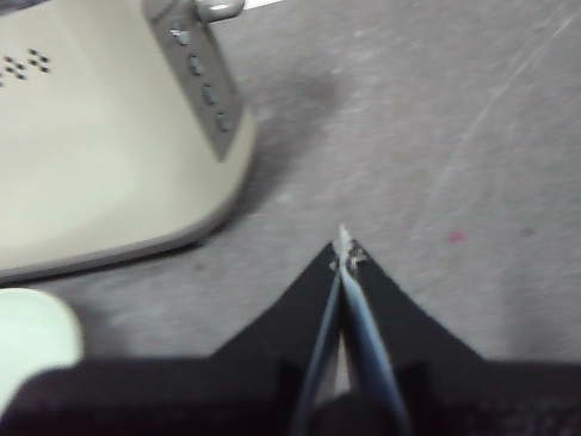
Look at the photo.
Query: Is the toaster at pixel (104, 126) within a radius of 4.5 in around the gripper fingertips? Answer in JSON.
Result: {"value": false}
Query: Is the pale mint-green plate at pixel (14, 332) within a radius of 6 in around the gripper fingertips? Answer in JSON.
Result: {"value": false}
